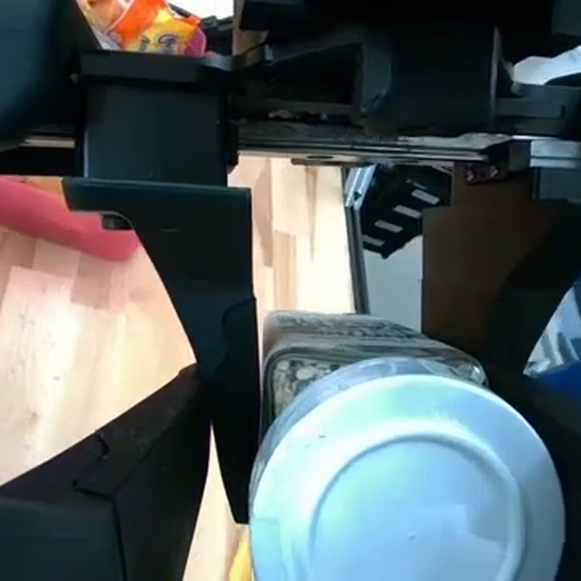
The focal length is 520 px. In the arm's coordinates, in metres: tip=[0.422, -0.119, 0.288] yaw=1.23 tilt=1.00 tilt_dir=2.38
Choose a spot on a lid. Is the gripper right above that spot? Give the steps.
Lid: pixel (407, 493)
Spot straight below the gripper: (343, 386)
Gap right in the image ≈ -0.011 m (as if seen from straight overhead; perspective puts the point's pixel right of the landing spot)
Gap up in the image ≈ -0.026 m
Image right, in the arm's axes = (cos(yaw), sin(yaw)) = (cos(1.23), sin(1.23)) = (0.334, 0.942)
Image up, in the arm's axes = (-sin(yaw), cos(yaw)) = (-0.942, 0.334)
Move = gap right · image right + gap up · image up = -0.011 · (0.334, 0.942) + (-0.026) · (-0.942, 0.334) = (0.021, -0.019) m
New position = tip + move = (0.422, -0.119) + (0.021, -0.019) = (0.443, -0.138) m
Length of the move = √(0.021² + (-0.019)²) = 0.028 m
Lined up (within 0.02 m)? 0.028 ≥ 0.02, so no
